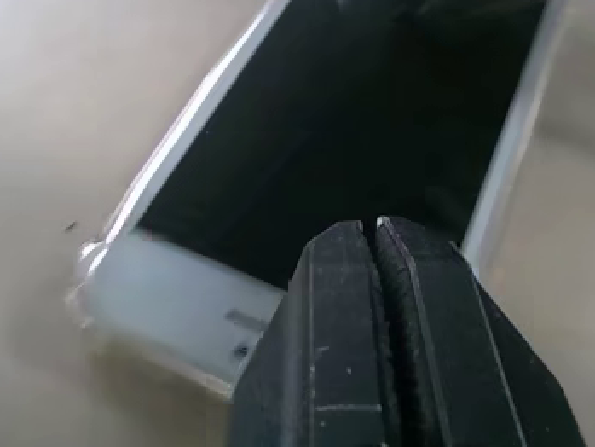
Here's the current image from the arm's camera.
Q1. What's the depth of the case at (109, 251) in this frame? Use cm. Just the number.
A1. 10.6

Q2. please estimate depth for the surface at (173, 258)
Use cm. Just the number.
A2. 10.7

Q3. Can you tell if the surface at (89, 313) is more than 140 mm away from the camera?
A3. No.

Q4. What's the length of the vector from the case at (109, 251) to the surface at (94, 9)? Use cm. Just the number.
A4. 6.2

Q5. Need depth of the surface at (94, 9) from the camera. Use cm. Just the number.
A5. 14.2

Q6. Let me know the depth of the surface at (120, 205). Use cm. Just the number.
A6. 11.4

